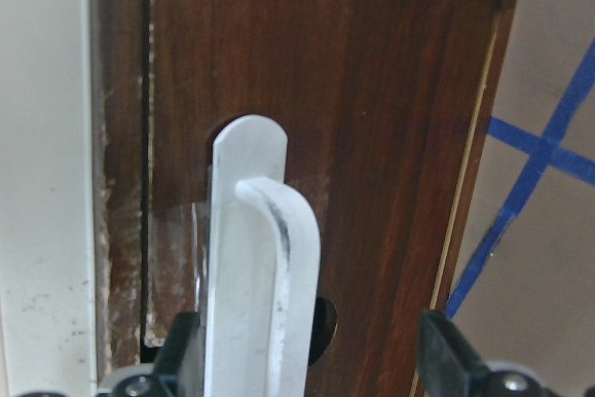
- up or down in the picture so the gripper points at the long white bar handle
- Up
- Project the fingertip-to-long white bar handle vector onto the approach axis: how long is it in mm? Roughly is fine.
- 18 millimeters
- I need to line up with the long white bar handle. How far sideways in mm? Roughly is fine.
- 15 millimeters left
